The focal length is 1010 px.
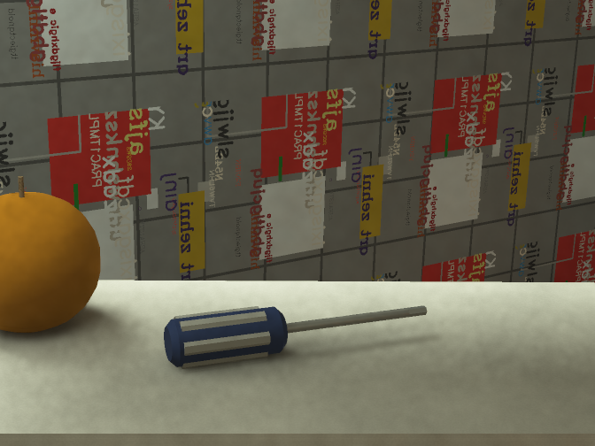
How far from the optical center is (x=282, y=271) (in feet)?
2.781

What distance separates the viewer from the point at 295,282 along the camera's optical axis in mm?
567

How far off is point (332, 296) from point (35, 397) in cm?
18.0

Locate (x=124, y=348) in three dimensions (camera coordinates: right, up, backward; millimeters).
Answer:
(-83, -60, -482)

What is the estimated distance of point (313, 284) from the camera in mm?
565

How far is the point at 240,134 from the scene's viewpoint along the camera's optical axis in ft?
2.586

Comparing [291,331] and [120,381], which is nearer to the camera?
[120,381]

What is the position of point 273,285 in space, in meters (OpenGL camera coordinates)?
(-0.014, -0.035, -0.562)

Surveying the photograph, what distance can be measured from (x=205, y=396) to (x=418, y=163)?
494 mm

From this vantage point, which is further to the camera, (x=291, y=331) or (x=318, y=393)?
(x=291, y=331)

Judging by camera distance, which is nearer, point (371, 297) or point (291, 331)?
point (291, 331)

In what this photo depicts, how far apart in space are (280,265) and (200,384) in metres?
0.399

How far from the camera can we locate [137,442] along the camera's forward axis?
16.06 inches

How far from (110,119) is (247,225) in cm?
15.1

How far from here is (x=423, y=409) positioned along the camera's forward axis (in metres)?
0.432

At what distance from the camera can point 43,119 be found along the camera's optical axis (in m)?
0.701

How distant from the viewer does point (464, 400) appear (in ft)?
1.446
